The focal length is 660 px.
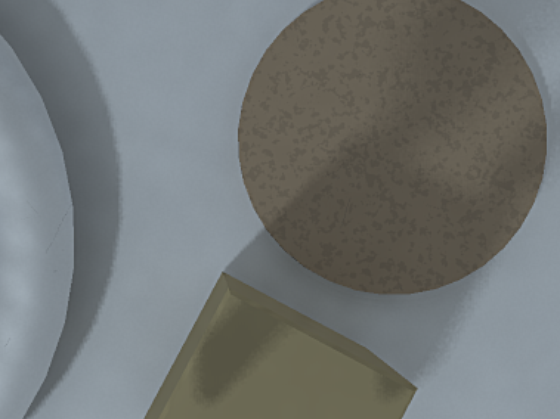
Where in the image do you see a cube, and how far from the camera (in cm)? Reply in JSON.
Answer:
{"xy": [266, 399], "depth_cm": 14.7}

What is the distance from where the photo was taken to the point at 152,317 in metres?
0.19

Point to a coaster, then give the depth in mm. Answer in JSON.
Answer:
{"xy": [392, 139], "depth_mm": 197}

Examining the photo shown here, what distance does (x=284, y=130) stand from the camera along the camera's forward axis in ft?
0.63

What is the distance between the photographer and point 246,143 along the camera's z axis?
0.19m

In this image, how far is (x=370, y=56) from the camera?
196 millimetres

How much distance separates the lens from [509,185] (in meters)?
0.20

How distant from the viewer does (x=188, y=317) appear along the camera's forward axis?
193mm

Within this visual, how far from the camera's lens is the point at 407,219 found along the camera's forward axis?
19.7 cm
